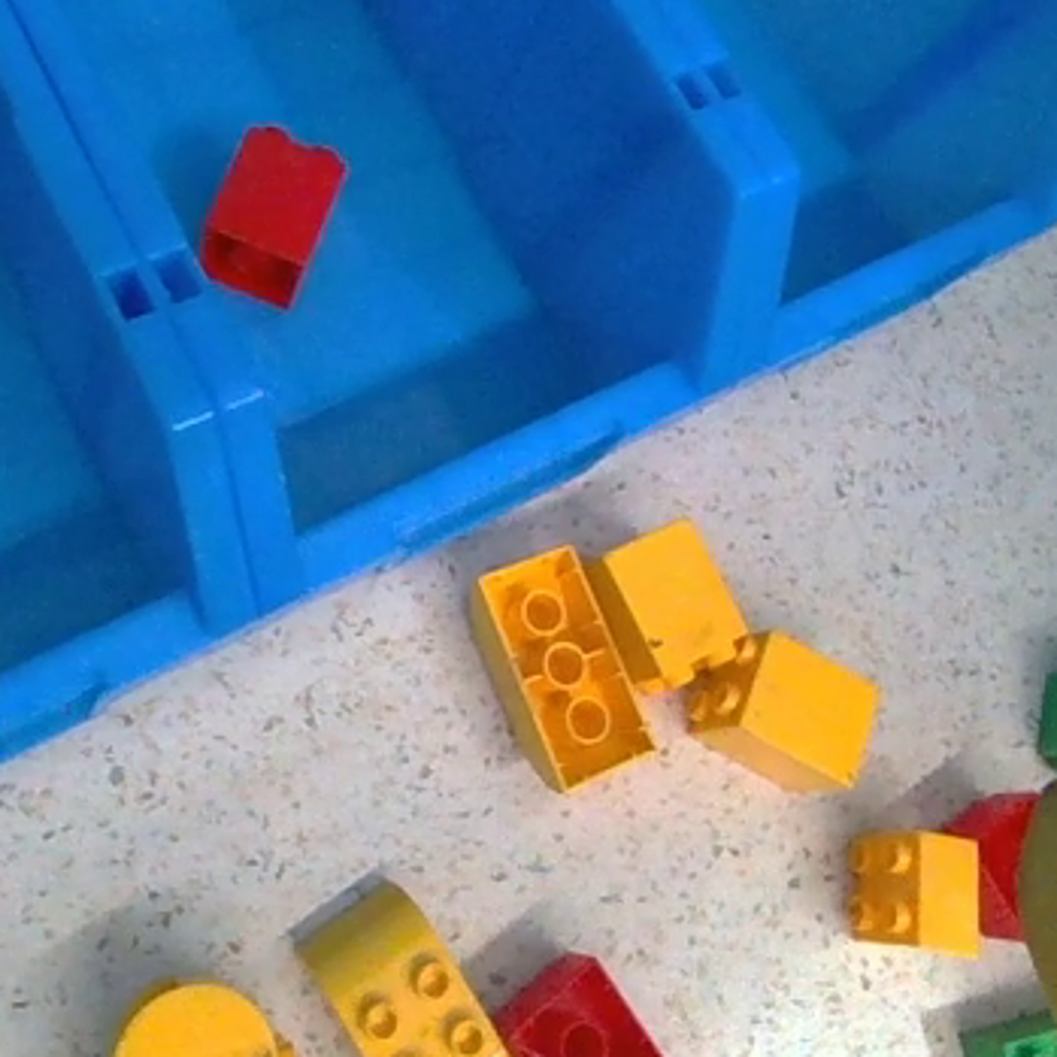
Someone wants to drag the red lego located at x=280, y=186 to the yellow brick located at x=785, y=713. Do they drag it right or left in the picture?
right
relative to the yellow brick located at x=785, y=713, is the red lego located at x=280, y=186 down or up in the photo
up
Is the width of the yellow brick located at x=785, y=713 smaller than 30 millimeters? Write 1 for yes and 0 for no.
0
I'm curious, is the red lego located at x=280, y=186 wider than 54 millimeters? Write 1 for yes and 0 for no.
0
